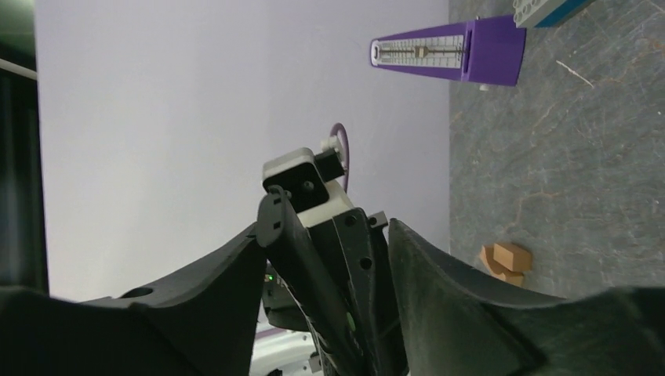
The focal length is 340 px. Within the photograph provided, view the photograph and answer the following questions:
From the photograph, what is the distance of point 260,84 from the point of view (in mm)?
761

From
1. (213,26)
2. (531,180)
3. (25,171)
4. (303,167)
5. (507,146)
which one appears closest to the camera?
(303,167)

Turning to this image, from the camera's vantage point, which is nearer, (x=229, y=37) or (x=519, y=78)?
(x=519, y=78)

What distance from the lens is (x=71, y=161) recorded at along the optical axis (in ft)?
2.54

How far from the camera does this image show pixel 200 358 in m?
0.07

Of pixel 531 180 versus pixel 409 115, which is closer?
pixel 531 180

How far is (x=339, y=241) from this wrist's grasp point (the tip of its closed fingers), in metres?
0.09

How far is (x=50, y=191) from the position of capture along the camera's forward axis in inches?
30.73

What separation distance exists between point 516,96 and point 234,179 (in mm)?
579

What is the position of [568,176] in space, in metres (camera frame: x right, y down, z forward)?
(0.259, -0.013, 0.366)

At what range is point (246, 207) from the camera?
0.78 metres

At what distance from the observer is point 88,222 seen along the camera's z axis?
2.573 feet

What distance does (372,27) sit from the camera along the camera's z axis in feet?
2.46

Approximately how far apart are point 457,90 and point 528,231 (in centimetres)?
34.7

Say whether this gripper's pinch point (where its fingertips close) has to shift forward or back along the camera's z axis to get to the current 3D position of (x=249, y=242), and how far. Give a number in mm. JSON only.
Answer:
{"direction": "back", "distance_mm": 33}

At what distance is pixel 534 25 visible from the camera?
0.37m

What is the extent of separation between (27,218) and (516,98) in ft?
7.78

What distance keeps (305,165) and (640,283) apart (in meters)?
0.30

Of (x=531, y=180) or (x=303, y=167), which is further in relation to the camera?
(x=531, y=180)

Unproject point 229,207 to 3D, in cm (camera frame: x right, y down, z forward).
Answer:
(-23.3, 4.3, 77.9)

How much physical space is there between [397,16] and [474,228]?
1.599 ft

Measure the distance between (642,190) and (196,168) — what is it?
754 mm

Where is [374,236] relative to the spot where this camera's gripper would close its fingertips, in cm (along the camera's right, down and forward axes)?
(3.1, 1.5, 8.0)

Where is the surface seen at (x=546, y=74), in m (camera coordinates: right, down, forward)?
(0.257, -0.135, 0.399)

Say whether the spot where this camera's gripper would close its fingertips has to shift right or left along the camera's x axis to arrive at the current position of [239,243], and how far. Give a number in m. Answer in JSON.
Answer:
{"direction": "left", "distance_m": 0.029}

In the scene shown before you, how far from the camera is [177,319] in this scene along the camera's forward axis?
0.199ft

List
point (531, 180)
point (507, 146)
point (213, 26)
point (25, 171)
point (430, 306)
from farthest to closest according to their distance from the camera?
point (25, 171)
point (213, 26)
point (507, 146)
point (531, 180)
point (430, 306)
